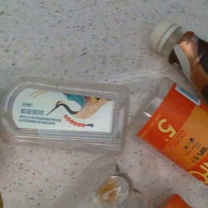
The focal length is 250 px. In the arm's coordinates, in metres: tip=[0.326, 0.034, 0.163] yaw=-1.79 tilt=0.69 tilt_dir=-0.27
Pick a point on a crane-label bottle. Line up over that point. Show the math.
Crane-label bottle: at (62, 113)
Spot straight below the gripper: (117, 175)
Gap right in the image ≈ -0.043 m
Gap up in the image ≈ 0.047 m
Image right, in the arm's axes = (cos(yaw), sin(yaw)) = (cos(-1.79), sin(-1.79)) = (-0.217, -0.976)
Image up, in the arm's axes = (-sin(yaw), cos(yaw)) = (0.976, -0.217)
Move = gap right × image right + gap up × image up = -0.043 × (-0.217, -0.976) + 0.047 × (0.976, -0.217) = (0.055, 0.032) m
Goal = tip + move = (0.326, 0.034) + (0.055, 0.032) = (0.381, 0.066) m
Distance to move = √(0.055² + 0.032²) = 0.064 m
Lined up to begin with (within 0.02 m)? 0.064 ≥ 0.02, so no
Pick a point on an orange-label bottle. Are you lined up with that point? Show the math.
Orange-label bottle: at (201, 144)
Spot straight below the gripper: (117, 175)
Gap right in the image ≈ 0.064 m
Gap up in the image ≈ 0.024 m
Image right, in the arm's axes = (cos(yaw), sin(yaw)) = (cos(-1.79), sin(-1.79)) = (-0.217, -0.976)
Image up, in the arm's axes = (-sin(yaw), cos(yaw)) = (0.976, -0.217)
Move = gap right × image right + gap up × image up = 0.064 × (-0.217, -0.976) + 0.024 × (0.976, -0.217) = (0.010, -0.068) m
Goal = tip + move = (0.326, 0.034) + (0.010, -0.068) = (0.336, -0.034) m
Distance to move = √(0.010² + (-0.068)²) = 0.069 m
Lined up (within 0.02 m)? 0.069 ≥ 0.02, so no
